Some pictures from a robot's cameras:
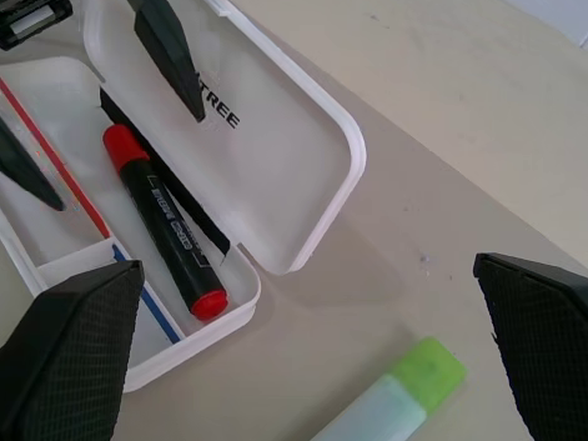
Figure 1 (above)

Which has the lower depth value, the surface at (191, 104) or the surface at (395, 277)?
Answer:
the surface at (191, 104)
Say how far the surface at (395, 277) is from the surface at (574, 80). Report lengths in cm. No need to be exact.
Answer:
35 centimeters
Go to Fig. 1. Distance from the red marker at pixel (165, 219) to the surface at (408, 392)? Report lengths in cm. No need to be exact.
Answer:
13 centimeters
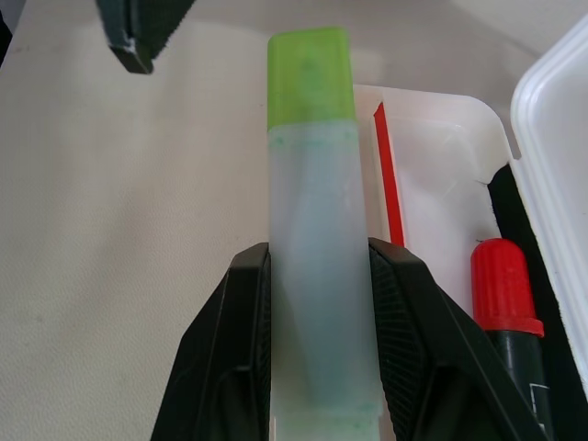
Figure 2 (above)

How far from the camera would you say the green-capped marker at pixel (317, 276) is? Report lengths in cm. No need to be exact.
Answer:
8 centimeters
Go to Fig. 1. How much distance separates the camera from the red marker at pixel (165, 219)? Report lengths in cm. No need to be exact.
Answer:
23 centimeters
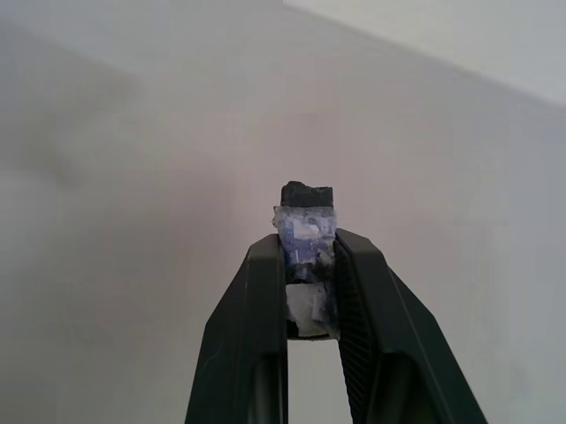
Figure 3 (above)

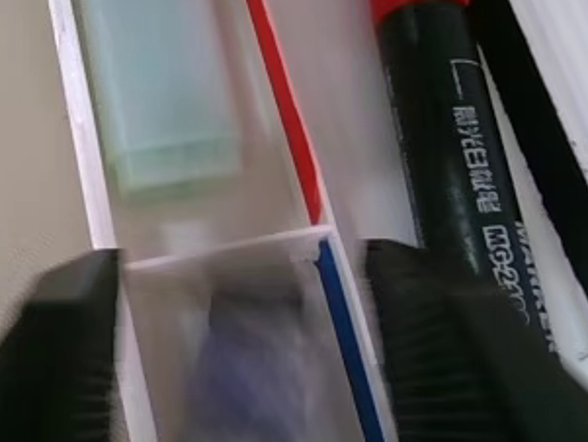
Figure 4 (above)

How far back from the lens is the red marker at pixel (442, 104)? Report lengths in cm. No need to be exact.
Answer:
14 centimeters
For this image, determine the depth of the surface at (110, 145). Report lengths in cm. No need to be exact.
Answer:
13 centimeters
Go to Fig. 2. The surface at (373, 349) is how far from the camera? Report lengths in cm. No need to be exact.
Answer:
8 centimeters
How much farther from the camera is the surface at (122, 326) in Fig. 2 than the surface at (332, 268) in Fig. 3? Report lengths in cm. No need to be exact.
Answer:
4 centimeters
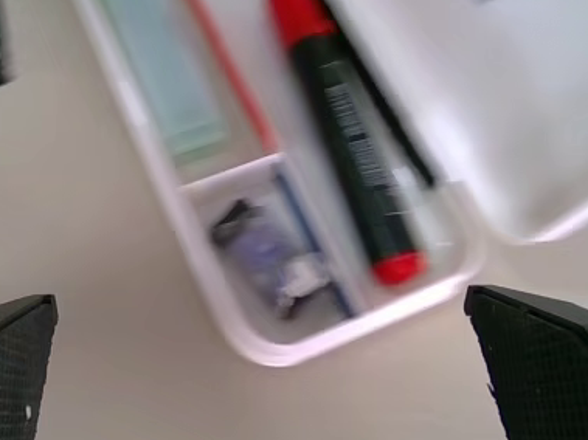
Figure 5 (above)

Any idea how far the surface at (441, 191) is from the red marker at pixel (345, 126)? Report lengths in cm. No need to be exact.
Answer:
4 centimeters
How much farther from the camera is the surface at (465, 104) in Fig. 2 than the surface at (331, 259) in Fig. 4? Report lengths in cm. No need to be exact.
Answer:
4 centimeters
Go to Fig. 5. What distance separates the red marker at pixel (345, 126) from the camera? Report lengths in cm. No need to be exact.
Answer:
21 centimeters
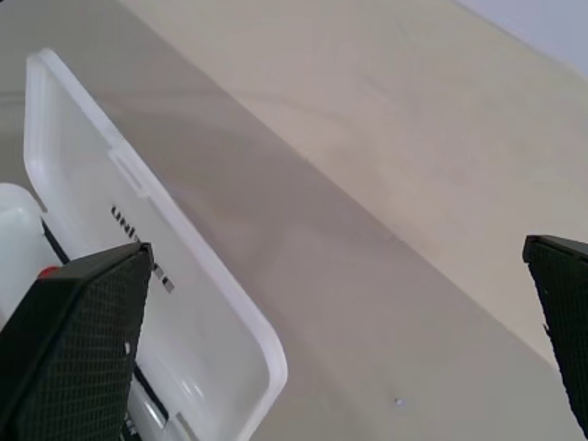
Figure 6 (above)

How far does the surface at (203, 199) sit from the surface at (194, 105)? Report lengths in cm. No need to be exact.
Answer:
9 centimeters
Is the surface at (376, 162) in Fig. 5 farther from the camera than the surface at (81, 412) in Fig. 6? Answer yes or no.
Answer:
yes
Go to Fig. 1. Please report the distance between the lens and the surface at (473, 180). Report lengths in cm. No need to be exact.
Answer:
34 centimeters
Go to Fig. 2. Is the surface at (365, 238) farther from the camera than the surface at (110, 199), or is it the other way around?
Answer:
the surface at (110, 199)
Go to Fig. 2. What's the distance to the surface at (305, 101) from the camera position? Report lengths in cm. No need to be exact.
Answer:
9 centimeters
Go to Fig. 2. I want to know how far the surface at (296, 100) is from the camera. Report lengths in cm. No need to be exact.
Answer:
9 centimeters
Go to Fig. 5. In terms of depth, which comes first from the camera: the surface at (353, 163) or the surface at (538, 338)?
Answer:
the surface at (538, 338)
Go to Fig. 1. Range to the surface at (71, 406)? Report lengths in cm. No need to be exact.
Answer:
7 centimeters
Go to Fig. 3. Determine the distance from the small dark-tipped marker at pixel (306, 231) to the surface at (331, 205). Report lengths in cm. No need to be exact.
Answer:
1 centimeter
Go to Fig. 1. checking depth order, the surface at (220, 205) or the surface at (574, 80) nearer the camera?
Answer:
the surface at (220, 205)
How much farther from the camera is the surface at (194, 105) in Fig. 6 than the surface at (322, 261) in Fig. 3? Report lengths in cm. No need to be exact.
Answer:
32 centimeters
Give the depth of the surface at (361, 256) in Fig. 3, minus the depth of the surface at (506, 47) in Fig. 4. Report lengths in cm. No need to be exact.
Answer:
-8 centimeters
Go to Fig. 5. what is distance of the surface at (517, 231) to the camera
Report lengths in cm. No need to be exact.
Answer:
20 centimeters
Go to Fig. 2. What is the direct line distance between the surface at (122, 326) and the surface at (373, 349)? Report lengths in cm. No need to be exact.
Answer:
9 centimeters
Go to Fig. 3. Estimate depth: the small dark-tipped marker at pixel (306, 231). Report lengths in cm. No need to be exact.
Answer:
9 centimeters
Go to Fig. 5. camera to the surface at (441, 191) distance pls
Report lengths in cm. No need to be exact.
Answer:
22 centimeters
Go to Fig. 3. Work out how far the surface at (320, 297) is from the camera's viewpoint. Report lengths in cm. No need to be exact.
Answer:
8 centimeters
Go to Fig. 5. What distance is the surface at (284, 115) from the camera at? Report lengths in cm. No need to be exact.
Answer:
22 centimeters
